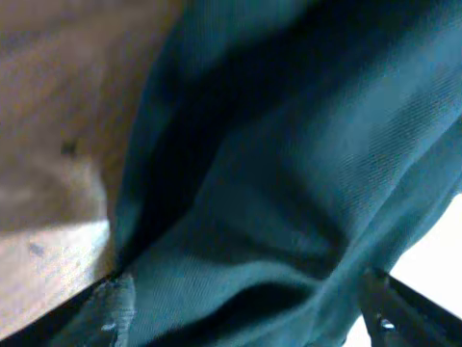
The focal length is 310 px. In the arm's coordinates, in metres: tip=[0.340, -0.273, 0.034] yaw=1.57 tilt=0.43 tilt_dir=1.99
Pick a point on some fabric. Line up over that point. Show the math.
Fabric: pixel (334, 111)
Where the gripper would land: (233, 266)
Error right in the image ≈ 0.029 m
Error up in the image ≈ 0.051 m
Image right, in the arm's axes = (cos(yaw), sin(yaw)) = (cos(1.57), sin(1.57)) = (0.001, 1.000)
Image up, in the arm's axes = (-sin(yaw), cos(yaw)) = (-1.000, 0.001)
Move = error right × image right + error up × image up = 0.029 × (0.001, 1.000) + 0.051 × (-1.000, 0.001) = (-0.051, 0.029) m
Goal = tip + move = (0.340, -0.273) + (-0.051, 0.029) = (0.289, -0.244) m
Distance to move = √((-0.051)² + 0.029²) = 0.059 m
Lined up already (within 0.02 m)? 0.059 ≥ 0.02, so no
